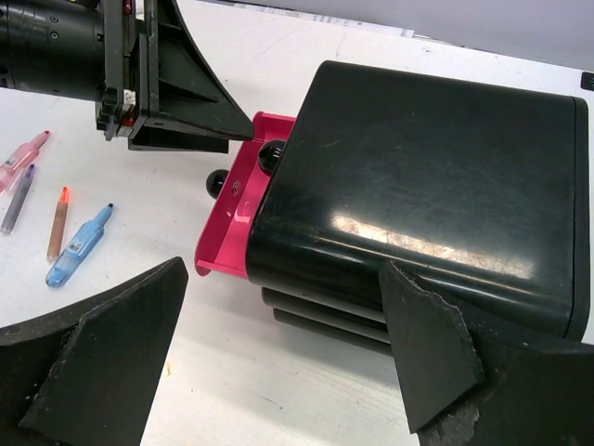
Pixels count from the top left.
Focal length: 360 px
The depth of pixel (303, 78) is 0.54m.
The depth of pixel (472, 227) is 0.21m.
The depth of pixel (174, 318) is 0.14m.
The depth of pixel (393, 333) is 0.13m.
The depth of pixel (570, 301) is 0.18m.
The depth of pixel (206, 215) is 0.45m.
